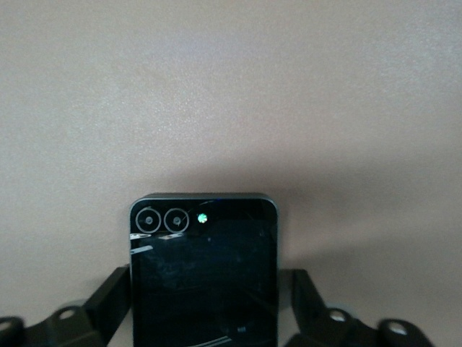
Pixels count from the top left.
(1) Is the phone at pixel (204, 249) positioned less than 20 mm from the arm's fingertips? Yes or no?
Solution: No
